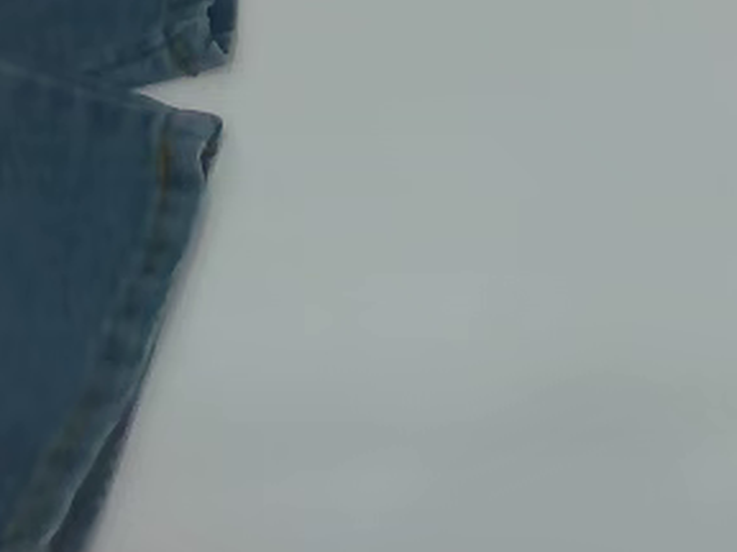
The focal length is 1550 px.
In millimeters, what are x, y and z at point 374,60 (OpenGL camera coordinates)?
(2, 76, -553)

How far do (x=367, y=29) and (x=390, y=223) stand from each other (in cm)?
8.7

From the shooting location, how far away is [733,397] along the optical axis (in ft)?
1.530

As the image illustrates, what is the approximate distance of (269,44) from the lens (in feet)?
1.838

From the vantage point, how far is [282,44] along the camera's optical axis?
1.837 ft

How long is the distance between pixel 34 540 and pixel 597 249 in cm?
19.6

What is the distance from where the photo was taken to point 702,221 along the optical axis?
19.87 inches

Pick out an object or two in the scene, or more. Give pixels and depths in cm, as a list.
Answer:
- leg hems [175, 167]: 52.3 cm

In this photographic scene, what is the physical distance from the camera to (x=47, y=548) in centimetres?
44.7

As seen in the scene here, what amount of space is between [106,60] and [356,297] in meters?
0.134

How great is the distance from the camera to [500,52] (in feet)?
1.810

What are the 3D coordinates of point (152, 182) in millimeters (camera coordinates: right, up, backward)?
(-71, 31, -520)

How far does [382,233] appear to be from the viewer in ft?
1.669

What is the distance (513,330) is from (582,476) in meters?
0.055

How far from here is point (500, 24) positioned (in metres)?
0.560
